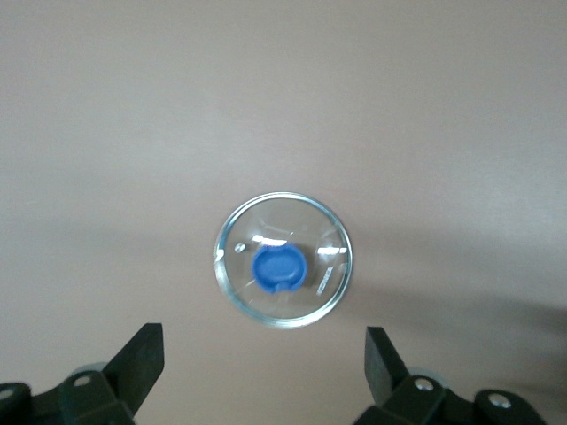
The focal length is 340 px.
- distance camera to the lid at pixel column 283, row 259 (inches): 15.2
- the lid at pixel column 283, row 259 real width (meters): 0.174
